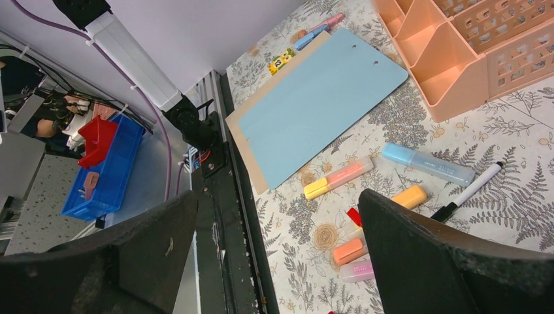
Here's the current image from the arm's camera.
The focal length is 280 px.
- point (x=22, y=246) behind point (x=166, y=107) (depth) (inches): 47.0
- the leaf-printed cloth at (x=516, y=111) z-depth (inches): 13.8
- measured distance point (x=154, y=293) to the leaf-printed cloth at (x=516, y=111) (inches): 17.2
